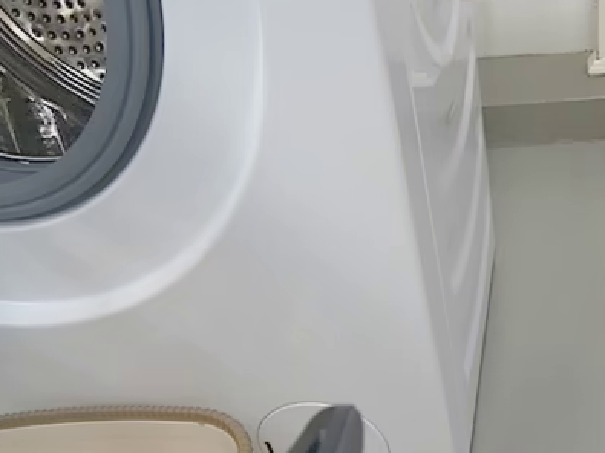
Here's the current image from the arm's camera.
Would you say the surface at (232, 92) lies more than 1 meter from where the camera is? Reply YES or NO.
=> NO
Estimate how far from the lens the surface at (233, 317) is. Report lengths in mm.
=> around 541 millimeters
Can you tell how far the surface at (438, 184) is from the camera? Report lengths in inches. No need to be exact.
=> around 22 inches
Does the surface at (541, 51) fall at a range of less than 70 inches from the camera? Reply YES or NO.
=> YES
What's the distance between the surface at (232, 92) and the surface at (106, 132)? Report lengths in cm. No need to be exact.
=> around 8 centimeters
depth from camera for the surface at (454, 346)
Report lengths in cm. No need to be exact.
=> around 58 centimeters
